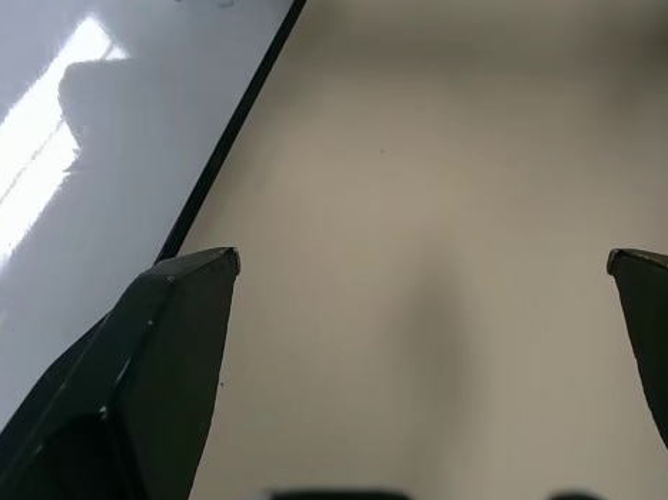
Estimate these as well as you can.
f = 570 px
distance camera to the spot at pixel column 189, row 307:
0.080 m
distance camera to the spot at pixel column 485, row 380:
0.174 m
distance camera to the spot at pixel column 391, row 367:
0.180 m
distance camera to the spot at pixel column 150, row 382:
0.067 m
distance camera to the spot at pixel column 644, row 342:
0.088 m
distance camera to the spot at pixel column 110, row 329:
0.070 m
